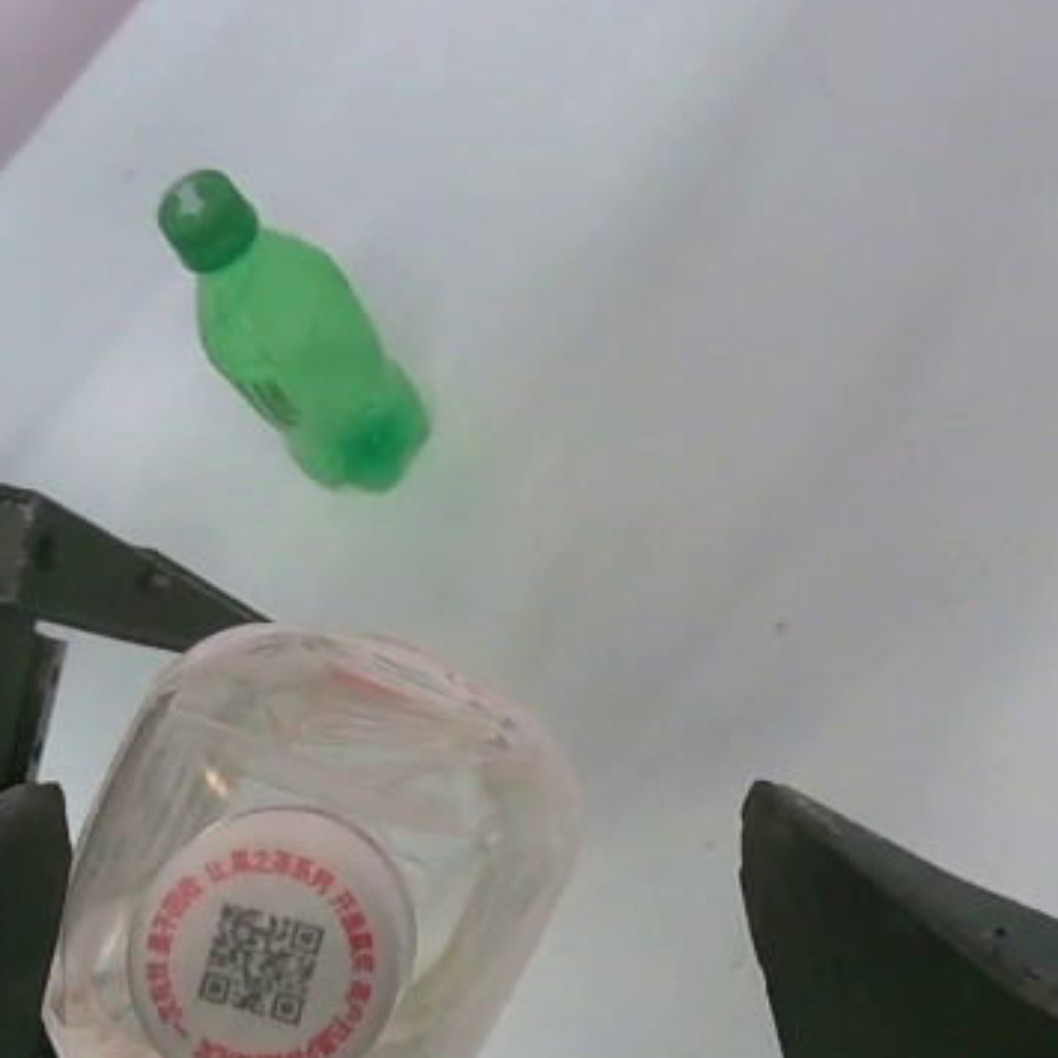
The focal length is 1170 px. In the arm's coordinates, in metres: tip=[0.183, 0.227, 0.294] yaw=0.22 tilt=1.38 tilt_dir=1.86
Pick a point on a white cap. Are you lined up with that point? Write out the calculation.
White cap: at (272, 958)
Where the gripper would land, going straight down: (452, 853)
Gap right in the picture ≈ -0.011 m
Gap up in the picture ≈ -0.021 m
Picture right, in the arm's axes = (cos(yaw), sin(yaw)) = (cos(0.22), sin(0.22)) = (0.976, 0.218)
Picture up, in the arm's axes = (-sin(yaw), cos(yaw)) = (-0.218, 0.976)
Move = gap right * picture right + gap up * picture up = -0.011 * (0.976, 0.218) + (-0.021) * (-0.218, 0.976) = (-0.006, -0.023) m
Goal = tip + move = (0.183, 0.227) + (-0.006, -0.023) = (0.177, 0.204) m
Length of the move = sqrt((-0.006)^2 + (-0.023)^2) = 0.024 m
Lined up (within 0.02 m)? 0.024 >= 0.02, so no
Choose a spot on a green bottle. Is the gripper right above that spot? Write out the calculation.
Green bottle: at (302, 359)
Where the gripper would land, going straight down: (452, 853)
Gap right in the picture ≈ -0.110 m
Gap up in the picture ≈ 0.255 m
Picture right, in the arm's axes = (cos(yaw), sin(yaw)) = (cos(0.22), sin(0.22)) = (0.976, 0.218)
Picture up, in the arm's axes = (-sin(yaw), cos(yaw)) = (-0.218, 0.976)
Move = gap right * picture right + gap up * picture up = -0.110 * (0.976, 0.218) + 0.255 * (-0.218, 0.976) = (-0.163, 0.225) m
Goal = tip + move = (0.183, 0.227) + (-0.163, 0.225) = (0.020, 0.452) m
Length of the move = sqrt((-0.163)^2 + 0.225^2) = 0.278 m
Lined up (within 0.02 m)? 0.278 >= 0.02, so no
